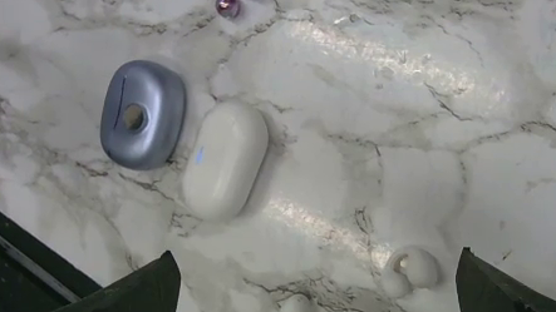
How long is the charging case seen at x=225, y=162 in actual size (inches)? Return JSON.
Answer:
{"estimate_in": 2.6}
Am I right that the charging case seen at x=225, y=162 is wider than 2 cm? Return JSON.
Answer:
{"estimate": true}
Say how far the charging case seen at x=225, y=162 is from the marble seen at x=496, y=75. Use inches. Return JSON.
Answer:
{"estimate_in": 5.5}
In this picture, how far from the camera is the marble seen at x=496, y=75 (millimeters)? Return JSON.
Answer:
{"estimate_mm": 221}
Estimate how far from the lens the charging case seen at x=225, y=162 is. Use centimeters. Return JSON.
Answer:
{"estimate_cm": 25.7}
